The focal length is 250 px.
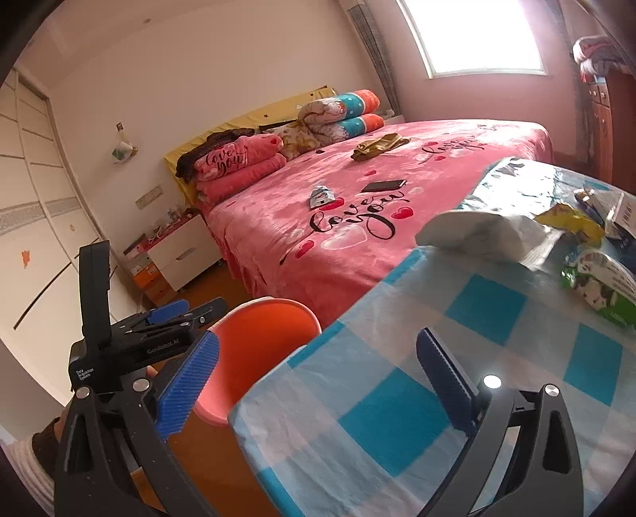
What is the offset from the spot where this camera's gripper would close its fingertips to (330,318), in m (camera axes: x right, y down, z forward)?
(0.017, 0.063, 0.308)

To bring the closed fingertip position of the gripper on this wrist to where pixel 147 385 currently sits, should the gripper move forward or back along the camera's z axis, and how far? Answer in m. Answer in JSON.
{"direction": "back", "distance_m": 0.068}

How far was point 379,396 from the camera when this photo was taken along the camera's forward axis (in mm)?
141

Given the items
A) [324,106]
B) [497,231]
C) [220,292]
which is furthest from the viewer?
[324,106]

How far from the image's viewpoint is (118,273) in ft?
4.92

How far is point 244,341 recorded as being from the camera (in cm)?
41.7

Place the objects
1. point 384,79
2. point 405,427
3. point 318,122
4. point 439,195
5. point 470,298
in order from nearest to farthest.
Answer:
point 405,427 → point 470,298 → point 439,195 → point 318,122 → point 384,79

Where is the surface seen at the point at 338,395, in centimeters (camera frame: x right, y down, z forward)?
(1.2, 9.2, 15.2)

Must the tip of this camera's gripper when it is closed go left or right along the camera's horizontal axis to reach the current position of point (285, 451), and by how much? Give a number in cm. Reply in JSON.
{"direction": "left", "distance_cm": 2.4}

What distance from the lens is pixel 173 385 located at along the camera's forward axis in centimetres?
6.9

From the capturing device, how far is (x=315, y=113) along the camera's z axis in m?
1.81

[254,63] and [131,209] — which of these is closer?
[131,209]

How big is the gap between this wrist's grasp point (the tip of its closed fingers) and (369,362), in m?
0.06

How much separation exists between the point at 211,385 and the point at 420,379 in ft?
1.10

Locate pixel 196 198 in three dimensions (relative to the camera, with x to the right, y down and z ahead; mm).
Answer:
(-973, -506, 1701)

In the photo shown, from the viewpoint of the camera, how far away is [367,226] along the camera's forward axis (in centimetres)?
53.4

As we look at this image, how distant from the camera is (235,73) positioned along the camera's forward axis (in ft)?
5.65

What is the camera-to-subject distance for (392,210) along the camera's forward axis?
563 mm

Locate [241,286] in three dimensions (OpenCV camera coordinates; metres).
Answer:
(-0.502, 0.151, 1.505)

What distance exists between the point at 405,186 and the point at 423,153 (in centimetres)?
34.8

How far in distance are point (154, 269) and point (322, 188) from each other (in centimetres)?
152.0

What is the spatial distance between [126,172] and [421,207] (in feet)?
7.29

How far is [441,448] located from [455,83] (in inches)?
119.36

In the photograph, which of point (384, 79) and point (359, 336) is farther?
point (384, 79)

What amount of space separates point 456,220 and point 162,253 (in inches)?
73.46

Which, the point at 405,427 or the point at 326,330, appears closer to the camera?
the point at 405,427

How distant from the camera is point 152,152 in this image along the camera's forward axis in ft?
5.19
